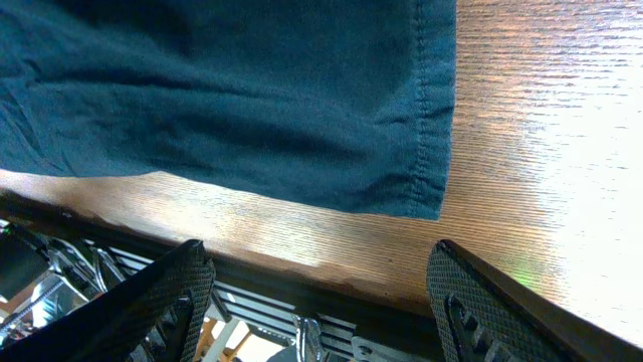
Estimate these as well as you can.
> How far off is pixel [628, 87] from whoever took this picture? Report lengths in inches.
3.9 inches.
> Estimate, in the real 3D scene, the distance from pixel [385, 312] to pixel [628, 87]. Report lengths in inches.
7.0 inches.
> please estimate depth for pixel [520, 210]
Report lengths in inches.
5.5 inches.
> Report the point-to-point distance between pixel [291, 87] and pixel [520, 210]. Report lengths in inches.
4.4 inches.
